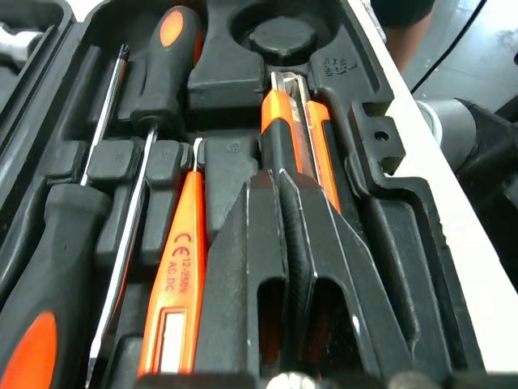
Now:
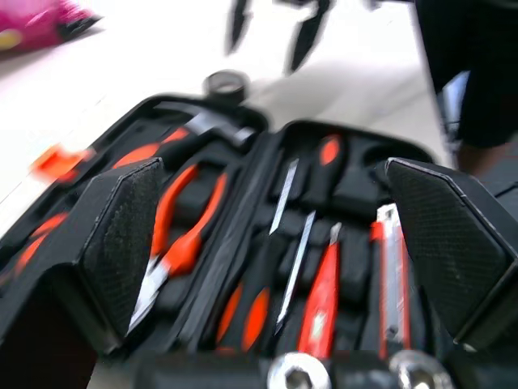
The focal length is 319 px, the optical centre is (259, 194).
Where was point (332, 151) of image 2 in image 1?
[175, 24]
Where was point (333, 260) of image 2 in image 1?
[192, 199]
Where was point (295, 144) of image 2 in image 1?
[119, 37]
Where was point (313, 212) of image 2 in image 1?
[153, 130]
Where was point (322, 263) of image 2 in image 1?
[176, 210]
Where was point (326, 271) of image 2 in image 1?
[184, 223]
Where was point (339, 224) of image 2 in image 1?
[206, 137]
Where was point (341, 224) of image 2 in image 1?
[210, 135]
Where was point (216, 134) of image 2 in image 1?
out of view
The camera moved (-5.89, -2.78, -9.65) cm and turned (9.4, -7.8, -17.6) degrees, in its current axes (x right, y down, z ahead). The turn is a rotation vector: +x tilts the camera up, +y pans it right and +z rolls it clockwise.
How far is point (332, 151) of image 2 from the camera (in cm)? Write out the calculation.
In image 1: (175, 24)
Lens distortion: small
With the camera's turn undone = (175, 24) rotated by (-9.4, 7.8, 17.6) degrees = (266, 78)
Disparity in y = 78 − 151 = -73 px
Pixels from centre = 78 − 194 = -116 px
Depth = (focal length × move down − pixels from centre × move ahead) / disparity = (319 × (-2.78) − (-116) × (-9.65)) / (-73) = (-886.82 − 1119.4) / (-73) = -2006.22 / (-73) = 27.5 cm
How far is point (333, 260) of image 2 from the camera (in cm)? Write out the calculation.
In image 1: (192, 199)
Lens distortion: small
With the camera's turn undone = (192, 199) rotated by (-9.4, 7.8, 17.6) degrees = (229, 237)
Disparity in x = 229 − 333 = -104 px
Pixels from centre = 229 − 259 = -30 px
Depth = (focal length × move right − pixels from centre × move ahead) / disparity = (319 × (-5.89) − (-30) × (-9.65)) / (-104) = (-1878.91 − 289.5) / (-104) = -2168.41 / (-104) = 20.9 cm
